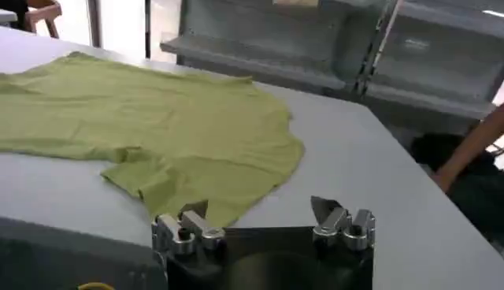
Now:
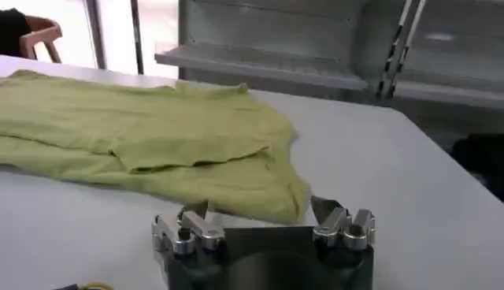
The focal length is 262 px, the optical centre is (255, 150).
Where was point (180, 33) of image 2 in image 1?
[181, 24]
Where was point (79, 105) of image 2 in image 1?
[132, 83]
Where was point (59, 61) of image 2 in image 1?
[59, 40]
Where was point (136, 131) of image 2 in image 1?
[183, 105]
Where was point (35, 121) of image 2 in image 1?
[109, 93]
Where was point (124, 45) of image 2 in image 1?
[122, 29]
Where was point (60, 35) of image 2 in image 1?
[60, 13]
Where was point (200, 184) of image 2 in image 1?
[236, 139]
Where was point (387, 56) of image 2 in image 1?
[362, 61]
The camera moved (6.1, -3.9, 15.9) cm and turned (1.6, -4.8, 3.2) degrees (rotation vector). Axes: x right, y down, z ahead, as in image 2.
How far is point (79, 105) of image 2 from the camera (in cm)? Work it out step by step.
Match in image 1: (132, 83)
Lens distortion: small
Without the rotation = (132, 83) rotated by (-1.6, 4.8, -3.2) degrees = (155, 99)
Parallax in x = 155 - 79 = 76 px
Pixels from centre = 155 - 255 = -100 px
Depth = (focal length * move right - pixels from centre * move ahead) / parallax = (262 * 6.1 - (-100) * 15.9) / 76 = (1598.2 - (-1590)) / 76 = 3188.2 / 76 = 41.9 cm
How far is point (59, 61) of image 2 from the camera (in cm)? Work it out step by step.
Match in image 1: (59, 40)
Lens distortion: small
Without the rotation = (59, 40) rotated by (-1.6, 4.8, -3.2) degrees = (88, 64)
Parallax in x = 88 - 59 = 29 px
Pixels from centre = 88 - 255 = -167 px
Depth = (focal length * move right - pixels from centre * move ahead) / parallax = (262 * 6.1 - (-167) * 15.9) / 29 = (1598.2 - (-2655.3)) / 29 = 4253.5 / 29 = 146.7 cm
